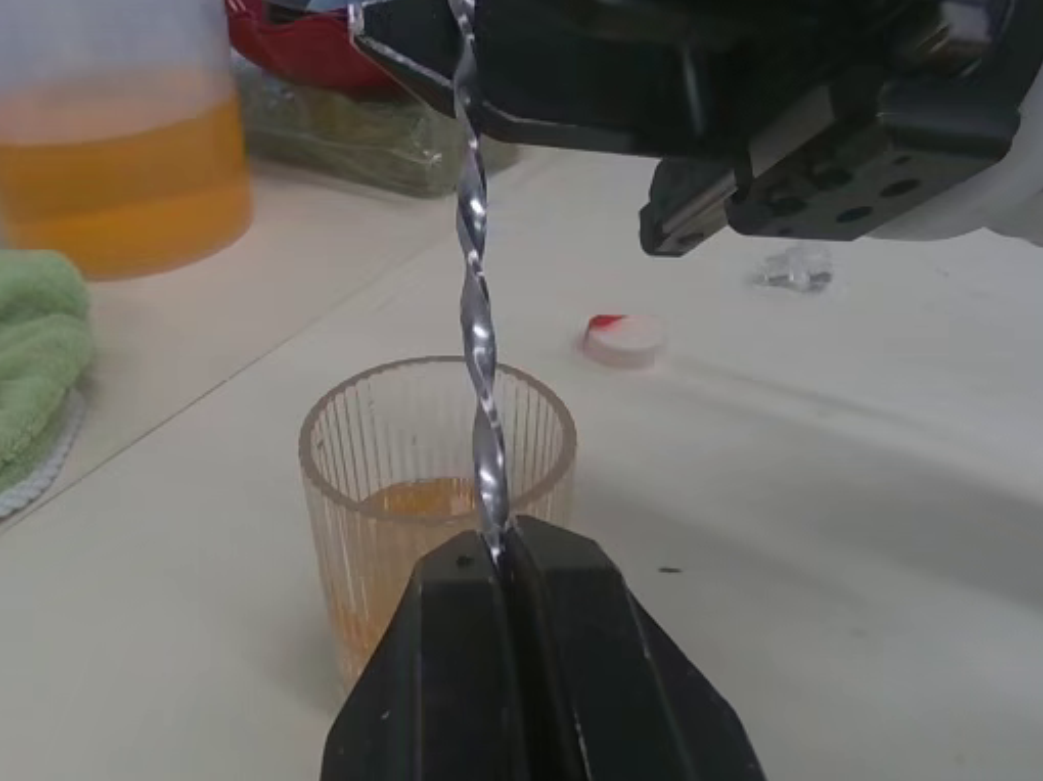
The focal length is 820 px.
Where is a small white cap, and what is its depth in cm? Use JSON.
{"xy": [626, 338], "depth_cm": 38.2}
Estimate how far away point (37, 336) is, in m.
0.347
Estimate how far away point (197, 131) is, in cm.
45.9
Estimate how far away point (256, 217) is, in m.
0.540
